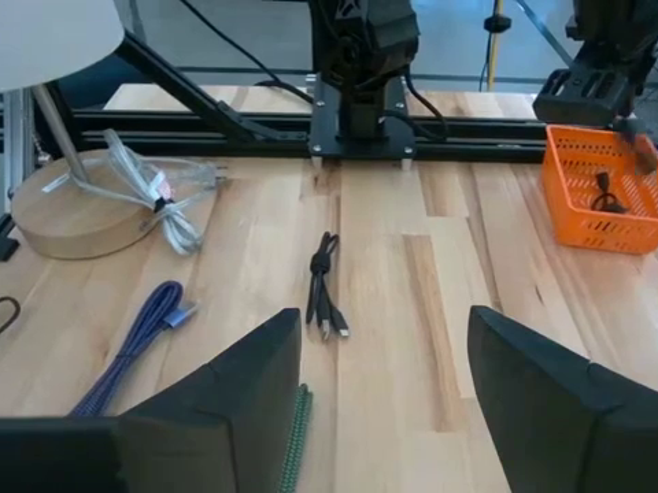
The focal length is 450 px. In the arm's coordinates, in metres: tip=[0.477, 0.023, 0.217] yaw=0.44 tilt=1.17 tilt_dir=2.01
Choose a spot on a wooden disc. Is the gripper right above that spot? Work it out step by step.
Wooden disc: pixel (77, 225)
Going straight down, the gripper lands: below the picture
Offset right in the picture: about -0.256 m
Offset up in the picture: about 0.244 m
Picture right, in the arm's axes = (cos(yaw), sin(yaw)) = (cos(0.44), sin(0.44)) = (0.905, 0.426)
Picture up, in the arm's axes = (-sin(yaw), cos(yaw)) = (-0.426, 0.905)
Move = offset right * picture right + offset up * picture up = -0.256 * (0.905, 0.426) + 0.244 * (-0.426, 0.905) = (-0.336, 0.112) m
New position = tip + move = (0.477, 0.023) + (-0.336, 0.112) = (0.141, 0.135) m
Length of the move = sqrt((-0.336)^2 + 0.112^2) = 0.354 m
Lined up (within 0.02 m)? 0.354 >= 0.02, so no
